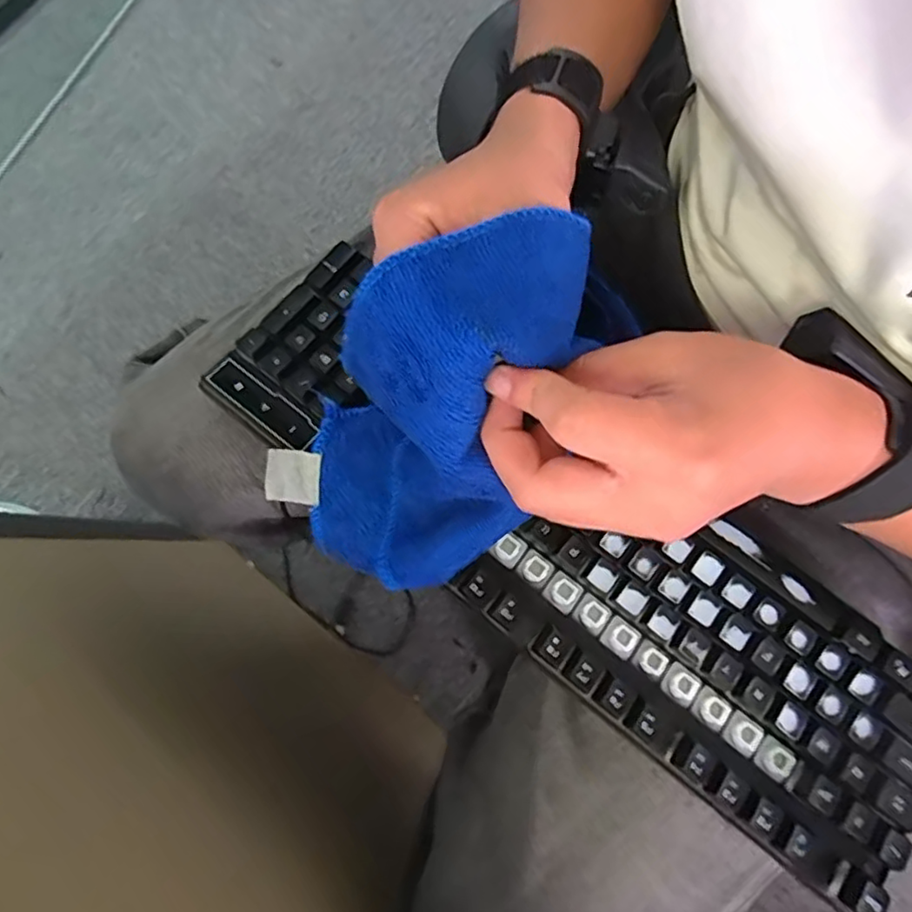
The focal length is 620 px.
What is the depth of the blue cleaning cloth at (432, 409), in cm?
28.5
